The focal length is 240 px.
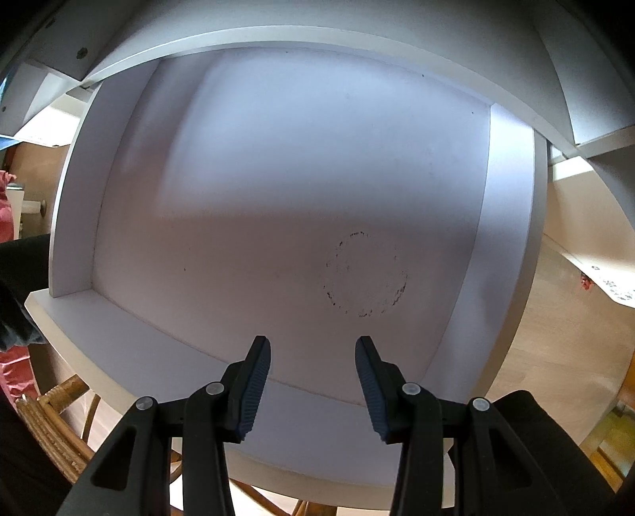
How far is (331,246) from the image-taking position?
20.0cm

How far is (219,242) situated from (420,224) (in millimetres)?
177

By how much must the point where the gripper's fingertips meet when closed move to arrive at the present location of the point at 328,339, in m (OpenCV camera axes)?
(0.009, 0.024, 0.078)

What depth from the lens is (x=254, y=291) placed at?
209 mm

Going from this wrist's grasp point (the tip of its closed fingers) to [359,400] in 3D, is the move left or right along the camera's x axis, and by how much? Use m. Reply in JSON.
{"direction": "right", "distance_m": 0.040}

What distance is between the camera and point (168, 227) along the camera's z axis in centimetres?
21.5

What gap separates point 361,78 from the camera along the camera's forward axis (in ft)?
0.568

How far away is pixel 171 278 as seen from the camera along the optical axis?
0.220 meters

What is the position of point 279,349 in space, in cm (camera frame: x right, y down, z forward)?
(-3.3, 7.2, 21.0)

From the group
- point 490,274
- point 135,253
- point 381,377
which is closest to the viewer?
point 381,377

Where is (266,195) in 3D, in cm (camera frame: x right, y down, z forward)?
(-4.3, -6.4, 20.1)

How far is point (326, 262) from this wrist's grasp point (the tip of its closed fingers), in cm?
8.5

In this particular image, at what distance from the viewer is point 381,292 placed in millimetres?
200

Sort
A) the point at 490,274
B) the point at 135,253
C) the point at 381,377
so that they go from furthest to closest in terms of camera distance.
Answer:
the point at 135,253
the point at 490,274
the point at 381,377

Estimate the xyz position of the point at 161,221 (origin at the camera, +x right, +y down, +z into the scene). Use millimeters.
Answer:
(-162, -50, 215)

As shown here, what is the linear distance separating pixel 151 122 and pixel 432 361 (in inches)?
15.71

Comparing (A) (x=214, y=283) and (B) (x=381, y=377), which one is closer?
(B) (x=381, y=377)

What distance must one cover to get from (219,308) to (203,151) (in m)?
0.154

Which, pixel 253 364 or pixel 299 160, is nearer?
pixel 253 364

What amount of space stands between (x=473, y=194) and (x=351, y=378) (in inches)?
8.03

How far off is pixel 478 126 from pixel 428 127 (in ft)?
0.202

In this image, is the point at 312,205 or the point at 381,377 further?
the point at 312,205

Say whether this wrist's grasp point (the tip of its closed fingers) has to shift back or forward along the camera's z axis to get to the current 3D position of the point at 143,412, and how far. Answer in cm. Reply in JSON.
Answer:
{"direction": "back", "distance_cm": 7.3}

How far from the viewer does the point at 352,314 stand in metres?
0.204

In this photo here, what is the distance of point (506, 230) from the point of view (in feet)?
0.487

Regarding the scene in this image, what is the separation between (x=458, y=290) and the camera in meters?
0.198

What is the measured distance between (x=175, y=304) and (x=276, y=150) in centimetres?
18.0
